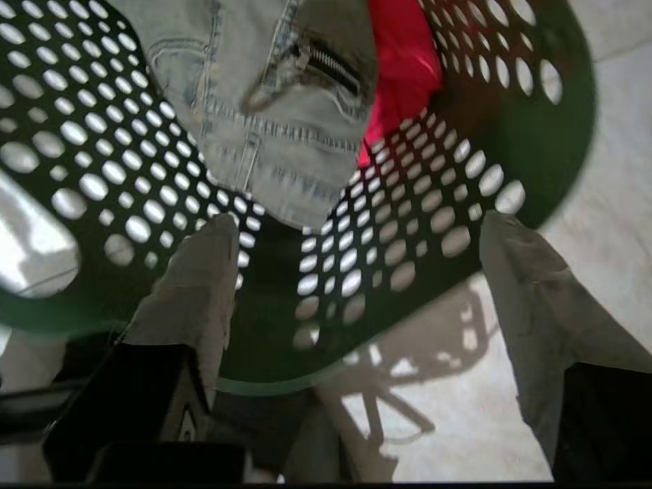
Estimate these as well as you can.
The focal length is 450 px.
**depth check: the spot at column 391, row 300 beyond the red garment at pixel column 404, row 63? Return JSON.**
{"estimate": false}

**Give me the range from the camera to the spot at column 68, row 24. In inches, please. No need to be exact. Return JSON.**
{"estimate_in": 14}

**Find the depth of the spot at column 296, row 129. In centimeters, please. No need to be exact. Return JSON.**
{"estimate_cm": 38}

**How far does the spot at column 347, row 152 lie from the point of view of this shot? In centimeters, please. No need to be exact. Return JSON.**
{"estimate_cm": 41}

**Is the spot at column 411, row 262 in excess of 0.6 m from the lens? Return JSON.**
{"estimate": false}

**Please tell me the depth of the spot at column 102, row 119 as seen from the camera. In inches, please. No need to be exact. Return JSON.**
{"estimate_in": 14}

